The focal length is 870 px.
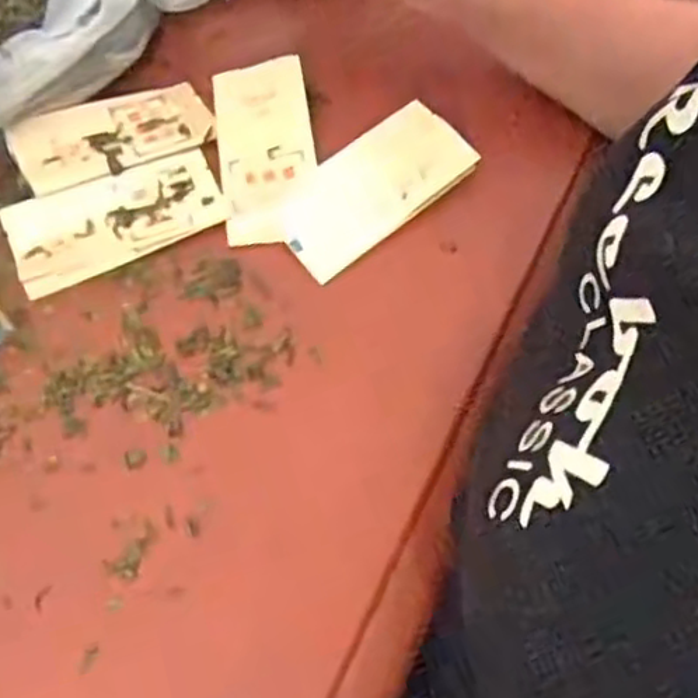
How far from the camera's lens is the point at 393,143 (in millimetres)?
456

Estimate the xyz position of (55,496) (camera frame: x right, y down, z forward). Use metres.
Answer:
(-0.130, 0.064, 0.391)

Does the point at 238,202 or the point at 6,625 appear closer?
the point at 6,625

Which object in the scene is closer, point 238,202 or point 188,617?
point 188,617

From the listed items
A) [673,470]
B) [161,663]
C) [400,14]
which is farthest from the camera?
[400,14]

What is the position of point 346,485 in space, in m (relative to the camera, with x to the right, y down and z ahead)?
(-0.001, 0.060, 0.397)

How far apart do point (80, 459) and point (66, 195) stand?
13.8 centimetres

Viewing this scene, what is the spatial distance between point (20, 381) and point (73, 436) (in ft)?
0.132

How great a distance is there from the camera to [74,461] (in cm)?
39.8

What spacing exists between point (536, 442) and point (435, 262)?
0.171 metres

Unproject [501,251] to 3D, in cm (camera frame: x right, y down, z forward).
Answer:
(7.9, -5.1, 44.7)

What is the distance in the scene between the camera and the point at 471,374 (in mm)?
416

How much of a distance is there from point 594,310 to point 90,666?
24.3 cm

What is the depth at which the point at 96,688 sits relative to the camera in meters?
0.359

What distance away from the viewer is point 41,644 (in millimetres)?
365

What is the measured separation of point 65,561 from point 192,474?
0.063 metres

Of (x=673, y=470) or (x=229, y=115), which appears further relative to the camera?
(x=229, y=115)

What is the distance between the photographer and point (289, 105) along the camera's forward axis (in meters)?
0.464

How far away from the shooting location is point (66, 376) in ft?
1.360

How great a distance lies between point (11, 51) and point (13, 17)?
0.104 meters

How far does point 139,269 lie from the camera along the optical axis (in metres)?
0.441

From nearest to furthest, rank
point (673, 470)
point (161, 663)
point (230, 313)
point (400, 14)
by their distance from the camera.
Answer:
point (673, 470)
point (161, 663)
point (230, 313)
point (400, 14)

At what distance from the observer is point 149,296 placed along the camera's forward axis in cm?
43.5
